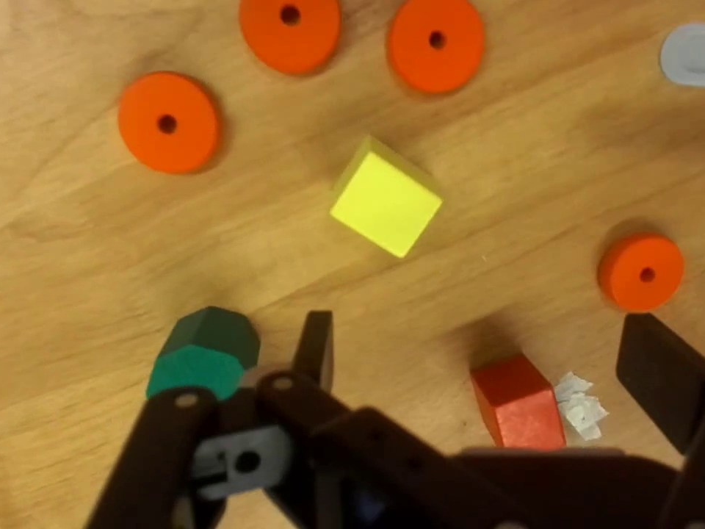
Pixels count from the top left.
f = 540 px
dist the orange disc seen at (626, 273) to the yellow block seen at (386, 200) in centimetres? 12.1
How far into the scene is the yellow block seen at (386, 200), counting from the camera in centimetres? 19.9
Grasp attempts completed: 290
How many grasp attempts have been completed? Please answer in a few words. 290 grasp attempts
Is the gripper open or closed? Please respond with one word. Open
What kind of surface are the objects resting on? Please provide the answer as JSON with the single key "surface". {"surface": "wood"}
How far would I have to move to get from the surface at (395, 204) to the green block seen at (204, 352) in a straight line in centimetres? 8.9
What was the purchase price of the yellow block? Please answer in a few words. Cannot be determined from the photo.
